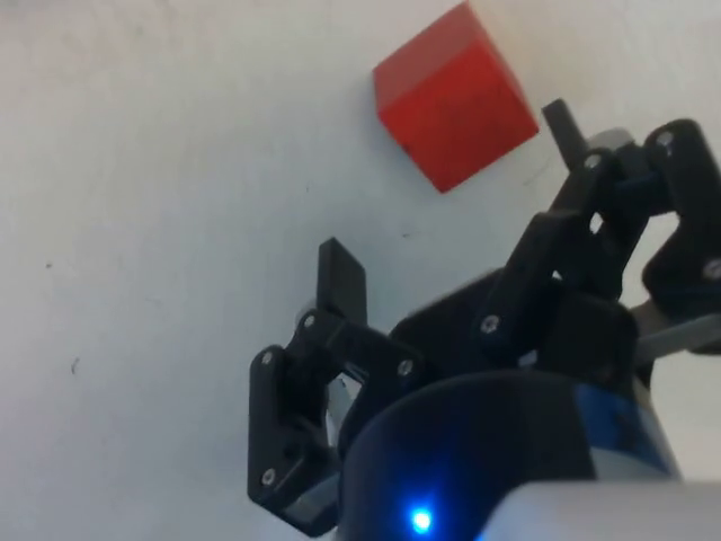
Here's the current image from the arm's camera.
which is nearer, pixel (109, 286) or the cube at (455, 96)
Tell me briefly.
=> It looks like the cube at (455, 96) is nearer.
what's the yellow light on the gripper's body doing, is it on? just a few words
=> it's on, but it's blue
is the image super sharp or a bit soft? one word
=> soft
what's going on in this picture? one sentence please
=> a black robot gripper with its fingers open is near a red block on a whitish surface.
